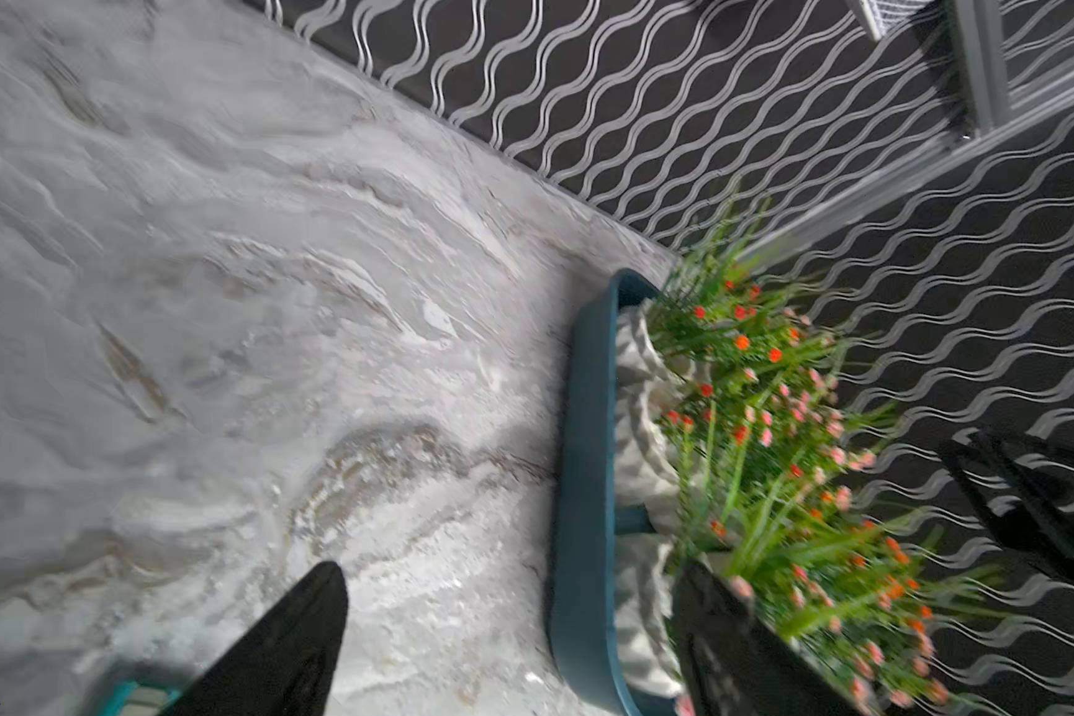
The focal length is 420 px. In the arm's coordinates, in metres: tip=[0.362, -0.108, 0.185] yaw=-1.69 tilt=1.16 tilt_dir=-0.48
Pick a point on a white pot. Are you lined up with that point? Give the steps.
White pot: at (651, 674)
Where the gripper would land if lowered straight down: (295, 614)
Gap right in the picture ≈ 0.197 m
Gap up in the picture ≈ -0.027 m
Picture right, in the arm's axes = (cos(yaw), sin(yaw)) = (cos(-1.69), sin(-1.69)) = (-0.119, -0.993)
Picture up, in the arm's axes = (-sin(yaw), cos(yaw)) = (0.993, -0.119)
Move = gap right * picture right + gap up * picture up = 0.197 * (-0.119, -0.993) + (-0.027) * (0.993, -0.119) = (-0.050, -0.192) m
New position = tip + move = (0.362, -0.108) + (-0.050, -0.192) = (0.312, -0.300) m
Length of the move = sqrt((-0.050)^2 + (-0.192)^2) = 0.198 m
Lined up (within 0.02 m)? 0.198 >= 0.02, so no
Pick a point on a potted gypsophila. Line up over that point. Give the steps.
Potted gypsophila: at (729, 425)
Where the gripper would land if lowered straight down: (295, 614)
Gap right in the picture ≈ 0.250 m
Gap up in the picture ≈ 0.119 m
Picture right, in the arm's axes = (cos(yaw), sin(yaw)) = (cos(-1.69), sin(-1.69)) = (-0.119, -0.993)
Picture up, in the arm's axes = (-sin(yaw), cos(yaw)) = (0.993, -0.119)
Move = gap right * picture right + gap up * picture up = 0.250 * (-0.119, -0.993) + 0.119 * (0.993, -0.119) = (0.088, -0.262) m
New position = tip + move = (0.362, -0.108) + (0.088, -0.262) = (0.450, -0.370) m
Length of the move = sqrt(0.088^2 + (-0.262)^2) = 0.276 m
Already lined up (within 0.02 m)? 0.276 >= 0.02, so no
